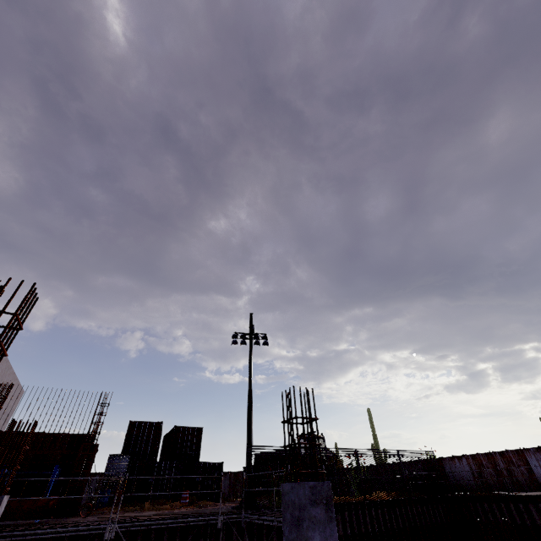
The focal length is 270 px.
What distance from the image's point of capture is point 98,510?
13.6 meters

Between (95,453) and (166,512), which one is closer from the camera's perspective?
(166,512)

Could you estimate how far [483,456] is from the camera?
64.7 feet

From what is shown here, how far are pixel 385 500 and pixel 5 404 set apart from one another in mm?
39444

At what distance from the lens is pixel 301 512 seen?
4.05 metres

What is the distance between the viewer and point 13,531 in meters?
8.34

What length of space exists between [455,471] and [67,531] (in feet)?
82.6

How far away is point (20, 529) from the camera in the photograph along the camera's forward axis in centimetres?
842

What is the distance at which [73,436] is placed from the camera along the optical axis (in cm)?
1494

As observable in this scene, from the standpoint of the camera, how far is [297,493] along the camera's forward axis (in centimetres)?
423

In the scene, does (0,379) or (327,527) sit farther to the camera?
(0,379)

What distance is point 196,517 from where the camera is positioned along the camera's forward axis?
416 inches

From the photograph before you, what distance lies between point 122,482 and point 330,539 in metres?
18.7

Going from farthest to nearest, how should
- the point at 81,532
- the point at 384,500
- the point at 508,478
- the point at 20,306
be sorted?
the point at 508,478
the point at 384,500
the point at 81,532
the point at 20,306

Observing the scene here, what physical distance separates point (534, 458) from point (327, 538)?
22.6 metres

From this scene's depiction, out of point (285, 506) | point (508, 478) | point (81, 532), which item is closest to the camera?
point (285, 506)

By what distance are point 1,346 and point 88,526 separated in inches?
384

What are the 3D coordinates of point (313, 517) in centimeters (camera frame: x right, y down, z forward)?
(64, 371, 406)

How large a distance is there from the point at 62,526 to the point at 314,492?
10370 mm

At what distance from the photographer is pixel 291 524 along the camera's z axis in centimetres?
416

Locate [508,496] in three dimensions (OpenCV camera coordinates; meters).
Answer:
(14.29, 13.58, 16.25)

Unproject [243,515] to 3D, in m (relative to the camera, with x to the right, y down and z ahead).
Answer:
(-1.13, 10.04, 11.10)

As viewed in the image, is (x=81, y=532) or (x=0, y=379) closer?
(x=81, y=532)
